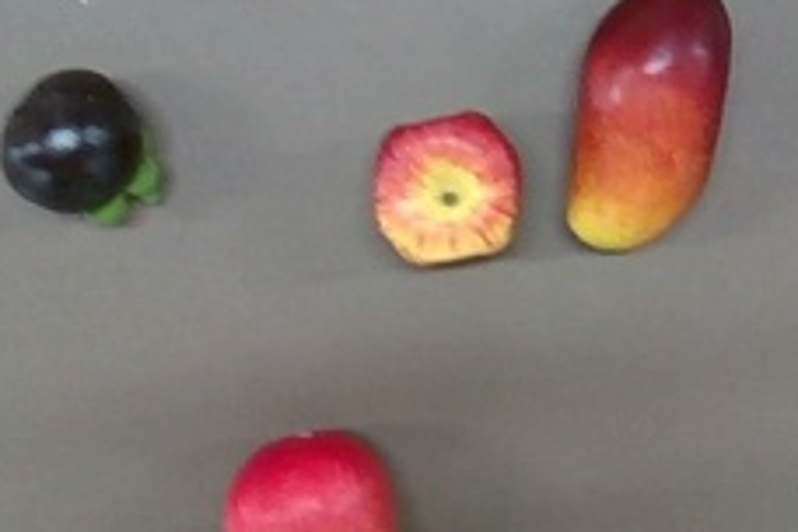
Which direction of camera yaw, left or right, would bring the dark purple fruit @ (75,141) closer to the middle of the image? Return JSON.

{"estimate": "left"}

Is there more horizontal room between the dark purple fruit @ (75,141) and the left edge of the photo than between it and the right edge? Return JSON.

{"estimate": "no"}

